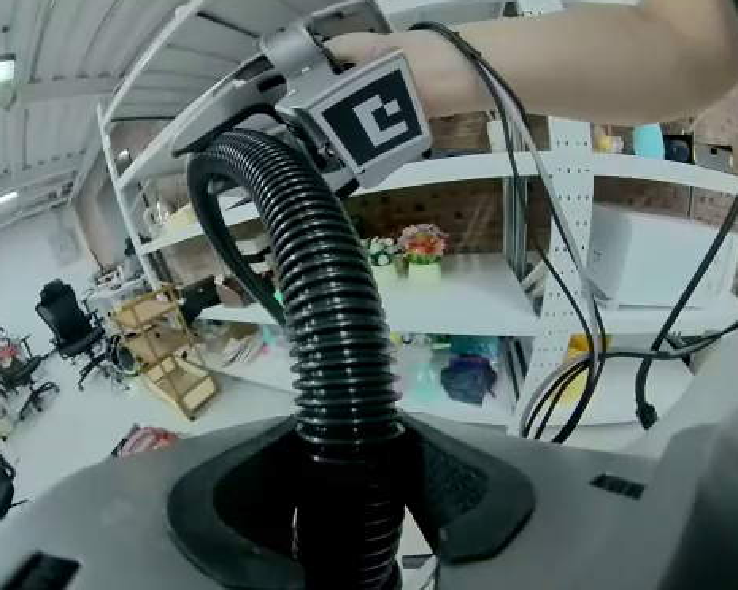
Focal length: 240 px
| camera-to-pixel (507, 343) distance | 1.110m |
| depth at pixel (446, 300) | 0.794m |
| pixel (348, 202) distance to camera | 1.268m |
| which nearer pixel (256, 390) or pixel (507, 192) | pixel (507, 192) |
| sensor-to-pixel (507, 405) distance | 0.825m |
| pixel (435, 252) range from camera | 0.828m |
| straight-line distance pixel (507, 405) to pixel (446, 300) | 0.489m |
